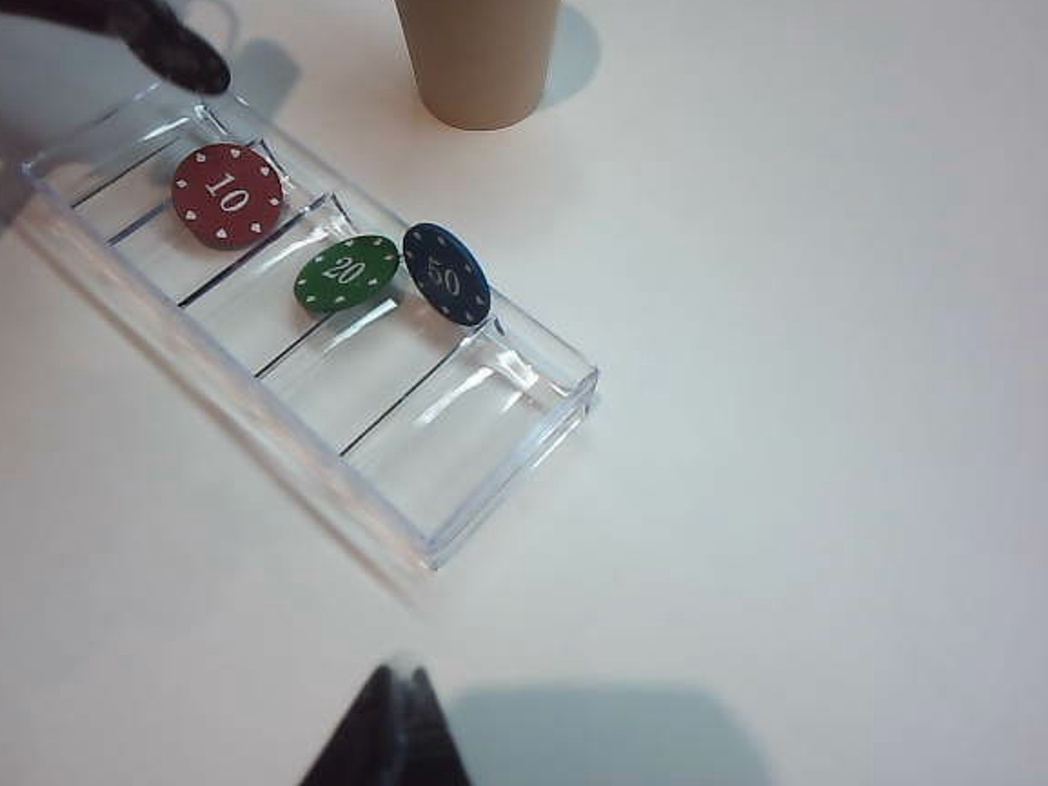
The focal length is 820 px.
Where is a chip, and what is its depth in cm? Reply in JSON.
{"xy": [444, 269], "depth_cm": 26.8}
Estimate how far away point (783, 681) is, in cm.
22.6
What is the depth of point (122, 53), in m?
0.367
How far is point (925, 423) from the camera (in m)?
0.263
